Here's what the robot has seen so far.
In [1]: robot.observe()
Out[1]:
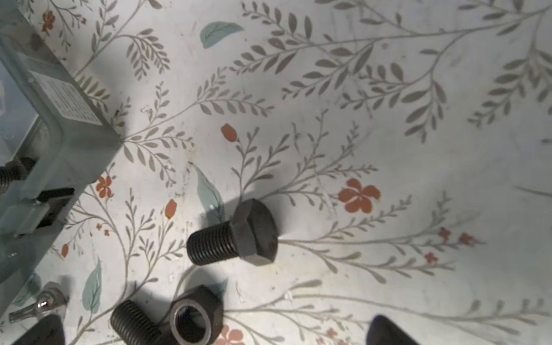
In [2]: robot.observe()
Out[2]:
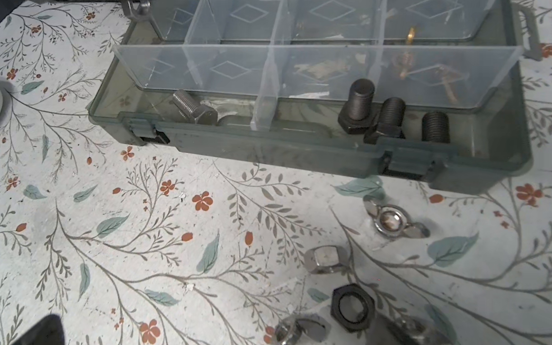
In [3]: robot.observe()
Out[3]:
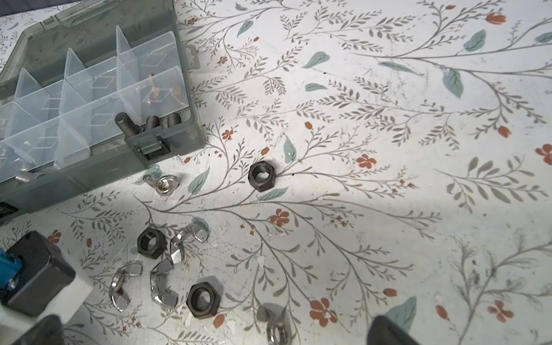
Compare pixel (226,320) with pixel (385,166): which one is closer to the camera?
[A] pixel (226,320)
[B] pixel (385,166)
[A]
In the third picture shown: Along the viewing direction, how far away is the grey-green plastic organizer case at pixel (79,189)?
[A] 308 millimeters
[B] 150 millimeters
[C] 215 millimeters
[A]
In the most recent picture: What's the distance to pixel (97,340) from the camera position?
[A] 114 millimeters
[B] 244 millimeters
[B]
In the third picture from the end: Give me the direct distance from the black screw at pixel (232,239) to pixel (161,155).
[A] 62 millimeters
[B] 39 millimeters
[A]
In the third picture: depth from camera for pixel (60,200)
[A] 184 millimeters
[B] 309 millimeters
[B]
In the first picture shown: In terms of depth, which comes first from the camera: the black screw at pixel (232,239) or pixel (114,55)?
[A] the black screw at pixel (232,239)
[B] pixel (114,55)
[A]
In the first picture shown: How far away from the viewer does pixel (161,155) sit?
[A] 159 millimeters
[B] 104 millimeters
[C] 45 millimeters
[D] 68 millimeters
[A]
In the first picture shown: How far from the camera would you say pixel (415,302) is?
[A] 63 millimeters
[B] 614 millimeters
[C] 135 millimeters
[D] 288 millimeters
[C]
